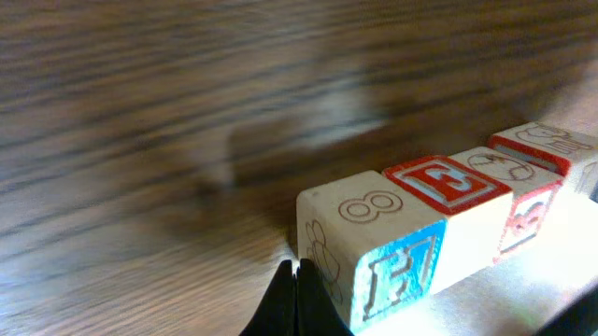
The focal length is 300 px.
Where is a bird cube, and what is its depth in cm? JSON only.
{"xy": [370, 231], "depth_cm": 7.5}
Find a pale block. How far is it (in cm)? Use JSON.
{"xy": [534, 183], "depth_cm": 10.1}
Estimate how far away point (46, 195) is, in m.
0.064
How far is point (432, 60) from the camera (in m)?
0.098
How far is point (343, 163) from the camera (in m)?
0.098
